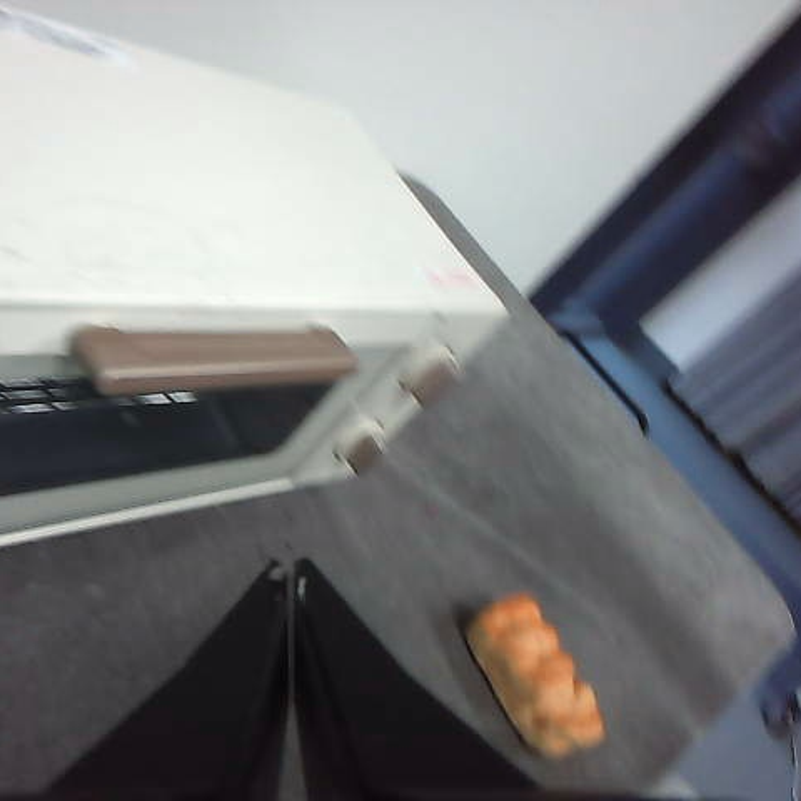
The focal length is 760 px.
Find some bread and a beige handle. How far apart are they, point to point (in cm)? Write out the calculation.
Bread: at (548, 701), depth ≈ 49.5 cm
Beige handle: at (129, 362), depth ≈ 27.1 cm
Offset across the image ≈ 30.7 cm
Depth offset = 49.5 - 27.1 = 22.4 cm
Straight-line distance = √(offset across the image² + depth offset²) = √(30.7² + 22.4²) = 38.0 cm
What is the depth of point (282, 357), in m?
0.32
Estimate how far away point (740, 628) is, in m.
0.76
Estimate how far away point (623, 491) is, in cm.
82.5
